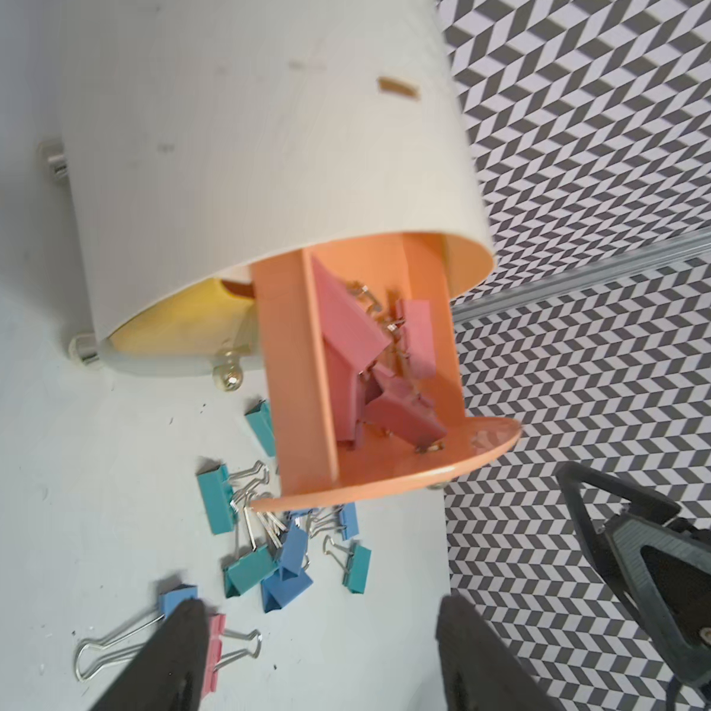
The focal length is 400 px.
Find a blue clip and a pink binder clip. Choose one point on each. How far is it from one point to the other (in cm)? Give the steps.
Blue clip: pixel (284, 588), depth ≈ 38.5 cm
Pink binder clip: pixel (398, 410), depth ≈ 21.3 cm
Offset across the image ≈ 18.8 cm
Depth offset = 38.5 - 21.3 = 17.2 cm
Total distance = √(offset across the image² + depth offset²) = √(18.8² + 17.2²) = 25.5 cm
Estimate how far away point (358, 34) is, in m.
0.16
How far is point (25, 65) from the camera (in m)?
0.29
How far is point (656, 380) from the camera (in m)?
0.71
